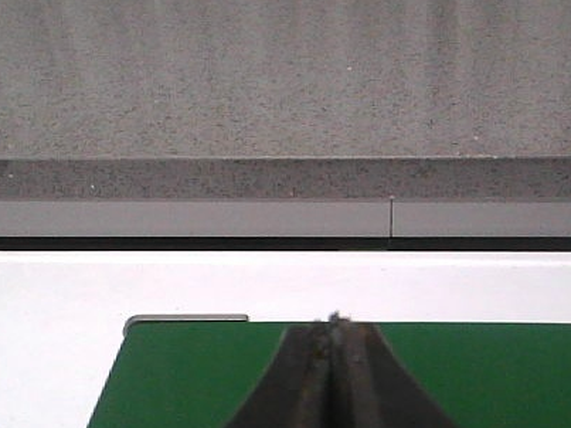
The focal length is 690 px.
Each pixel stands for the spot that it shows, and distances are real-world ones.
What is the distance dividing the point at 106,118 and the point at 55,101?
72 mm

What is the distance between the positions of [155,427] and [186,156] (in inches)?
9.87

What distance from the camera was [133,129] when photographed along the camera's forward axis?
0.619 m

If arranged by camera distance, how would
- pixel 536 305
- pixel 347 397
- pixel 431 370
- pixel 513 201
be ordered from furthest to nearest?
pixel 513 201 > pixel 536 305 > pixel 431 370 > pixel 347 397

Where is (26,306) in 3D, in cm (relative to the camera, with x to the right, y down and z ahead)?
(-20.8, 7.5, 57.6)

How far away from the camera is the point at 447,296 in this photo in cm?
55.0

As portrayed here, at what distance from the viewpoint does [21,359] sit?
52.6 cm

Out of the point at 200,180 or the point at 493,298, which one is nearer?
the point at 493,298

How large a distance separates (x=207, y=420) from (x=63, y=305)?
0.240 meters

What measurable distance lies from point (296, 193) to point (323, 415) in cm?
48.6

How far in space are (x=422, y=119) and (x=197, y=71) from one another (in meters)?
0.254

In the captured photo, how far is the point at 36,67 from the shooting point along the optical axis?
762 millimetres

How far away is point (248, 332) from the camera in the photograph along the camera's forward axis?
43.2cm

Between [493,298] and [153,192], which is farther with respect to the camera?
[153,192]

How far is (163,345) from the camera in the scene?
0.429 meters

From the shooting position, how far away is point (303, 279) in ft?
1.910

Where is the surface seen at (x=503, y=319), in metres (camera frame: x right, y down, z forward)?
(0.167, 0.081, 0.524)

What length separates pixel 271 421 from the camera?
0.085 m

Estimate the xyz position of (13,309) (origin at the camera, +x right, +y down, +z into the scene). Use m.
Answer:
(-0.217, 0.077, 0.575)

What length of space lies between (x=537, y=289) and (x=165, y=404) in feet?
1.036

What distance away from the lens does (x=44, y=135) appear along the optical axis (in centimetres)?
61.9

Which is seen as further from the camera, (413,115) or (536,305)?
(413,115)

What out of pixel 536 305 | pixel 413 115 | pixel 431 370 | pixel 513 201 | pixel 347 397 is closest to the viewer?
pixel 347 397
